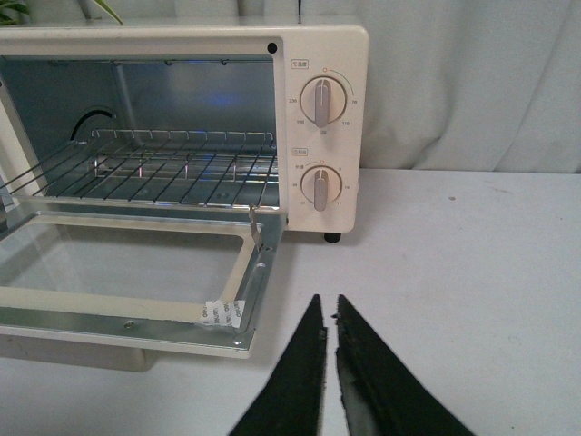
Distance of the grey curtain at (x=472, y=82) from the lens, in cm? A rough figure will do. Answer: 45
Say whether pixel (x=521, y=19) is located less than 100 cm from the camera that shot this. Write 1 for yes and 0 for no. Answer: 1
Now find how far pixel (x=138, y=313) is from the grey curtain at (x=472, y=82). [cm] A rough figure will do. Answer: 46
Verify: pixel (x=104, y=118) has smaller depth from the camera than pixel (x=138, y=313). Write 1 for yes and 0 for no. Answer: 0
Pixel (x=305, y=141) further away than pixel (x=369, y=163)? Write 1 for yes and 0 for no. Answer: 0
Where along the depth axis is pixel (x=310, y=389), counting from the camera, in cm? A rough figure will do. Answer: 6
